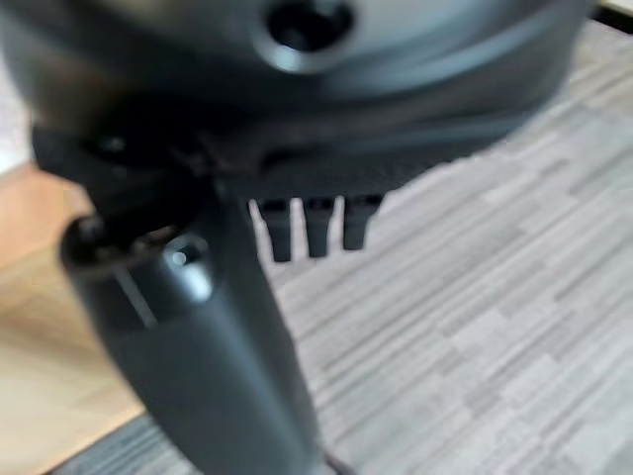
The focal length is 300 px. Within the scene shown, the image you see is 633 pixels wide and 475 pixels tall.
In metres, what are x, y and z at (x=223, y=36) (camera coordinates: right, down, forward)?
(-0.012, -0.028, 0.040)

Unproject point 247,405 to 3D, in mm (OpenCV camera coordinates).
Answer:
(-16, 38, 72)

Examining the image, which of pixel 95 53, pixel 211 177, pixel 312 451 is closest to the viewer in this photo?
pixel 95 53

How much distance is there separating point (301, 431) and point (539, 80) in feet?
0.32

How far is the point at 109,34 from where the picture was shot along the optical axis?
0.131 ft

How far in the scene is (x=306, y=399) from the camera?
0.292 feet

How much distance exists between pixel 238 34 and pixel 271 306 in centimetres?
5.7

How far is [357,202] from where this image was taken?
0.10m

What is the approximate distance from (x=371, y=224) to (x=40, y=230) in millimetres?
536

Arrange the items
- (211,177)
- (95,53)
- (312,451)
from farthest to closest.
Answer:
(312,451), (211,177), (95,53)

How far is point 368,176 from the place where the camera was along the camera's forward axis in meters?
0.06

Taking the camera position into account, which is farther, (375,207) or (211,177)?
(375,207)

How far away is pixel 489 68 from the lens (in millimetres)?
43

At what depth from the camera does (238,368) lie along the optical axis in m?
0.07

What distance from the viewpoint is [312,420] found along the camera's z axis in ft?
0.30

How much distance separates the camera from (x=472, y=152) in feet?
0.19

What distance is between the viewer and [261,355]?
0.235ft

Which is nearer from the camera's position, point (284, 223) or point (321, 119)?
point (321, 119)

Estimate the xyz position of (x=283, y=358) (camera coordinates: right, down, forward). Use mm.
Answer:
(-9, 29, 79)

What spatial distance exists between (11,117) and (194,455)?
0.29m
